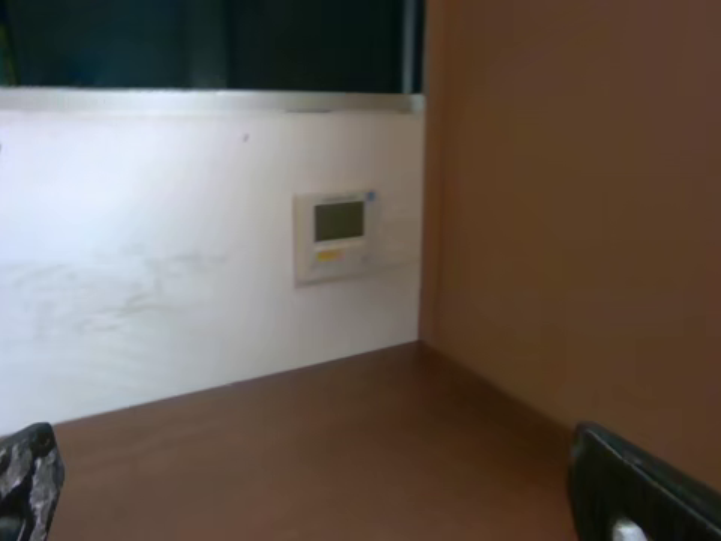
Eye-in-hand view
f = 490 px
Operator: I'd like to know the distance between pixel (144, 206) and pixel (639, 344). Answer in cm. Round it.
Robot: ~56 centimeters
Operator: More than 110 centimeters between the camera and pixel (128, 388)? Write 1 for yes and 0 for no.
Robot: 0
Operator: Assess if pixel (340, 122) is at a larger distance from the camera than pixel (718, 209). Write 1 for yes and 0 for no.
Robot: 1
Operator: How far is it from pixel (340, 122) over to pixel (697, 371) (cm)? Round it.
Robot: ~49 centimeters
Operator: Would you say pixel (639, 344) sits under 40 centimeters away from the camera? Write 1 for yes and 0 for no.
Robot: 0
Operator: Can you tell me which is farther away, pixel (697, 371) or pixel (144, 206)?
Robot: pixel (144, 206)
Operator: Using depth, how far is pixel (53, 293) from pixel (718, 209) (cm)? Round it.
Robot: ~67 centimeters
